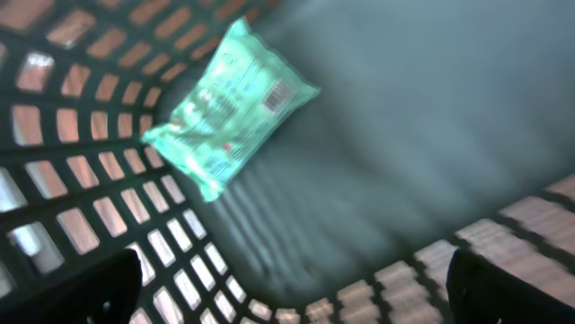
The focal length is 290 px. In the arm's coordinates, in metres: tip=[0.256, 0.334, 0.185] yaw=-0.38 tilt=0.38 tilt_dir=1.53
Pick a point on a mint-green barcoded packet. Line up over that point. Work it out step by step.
Mint-green barcoded packet: pixel (250, 90)
Going straight down, the gripper lands at: (312, 183)
Error right in the picture ≈ -0.049 m
Error up in the picture ≈ 0.077 m
Picture right, in the arm's axes = (cos(yaw), sin(yaw)) = (cos(-0.38), sin(-0.38)) = (0.929, -0.371)
Picture up, in the arm's axes = (-sin(yaw), cos(yaw)) = (0.371, 0.929)
Move = error right × picture right + error up × picture up = -0.049 × (0.929, -0.371) + 0.077 × (0.371, 0.929) = (-0.017, 0.090) m
Goal = tip + move = (0.256, 0.334) + (-0.017, 0.090) = (0.239, 0.424) m
Distance to move = √((-0.017)² + 0.090²) = 0.092 m
Lined up before moving (within 0.02 m)? 0.092 ≥ 0.02, so no
